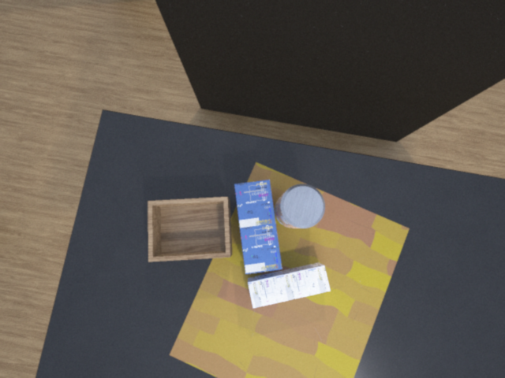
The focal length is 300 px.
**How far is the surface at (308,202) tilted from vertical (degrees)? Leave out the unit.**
90

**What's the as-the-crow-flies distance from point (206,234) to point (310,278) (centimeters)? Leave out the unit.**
19.8

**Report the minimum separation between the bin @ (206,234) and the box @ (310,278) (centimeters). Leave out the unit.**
5.1

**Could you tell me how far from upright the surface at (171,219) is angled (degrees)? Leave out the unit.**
90

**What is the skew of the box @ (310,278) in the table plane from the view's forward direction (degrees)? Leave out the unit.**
76

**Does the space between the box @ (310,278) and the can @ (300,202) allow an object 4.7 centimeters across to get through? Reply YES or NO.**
YES.

